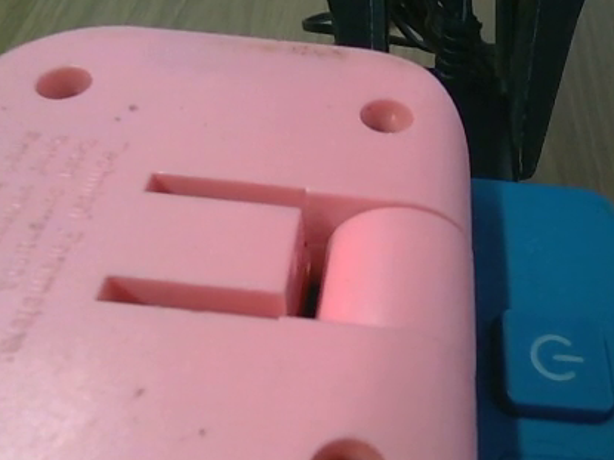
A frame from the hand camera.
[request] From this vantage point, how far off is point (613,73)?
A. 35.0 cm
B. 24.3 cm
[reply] B
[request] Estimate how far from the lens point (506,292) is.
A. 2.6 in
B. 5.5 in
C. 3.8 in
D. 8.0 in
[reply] A
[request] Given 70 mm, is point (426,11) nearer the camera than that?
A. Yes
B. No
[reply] B
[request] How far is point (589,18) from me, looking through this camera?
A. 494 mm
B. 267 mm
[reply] B
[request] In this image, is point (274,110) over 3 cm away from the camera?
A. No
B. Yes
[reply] B
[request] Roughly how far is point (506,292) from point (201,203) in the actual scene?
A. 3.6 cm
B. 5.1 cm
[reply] A
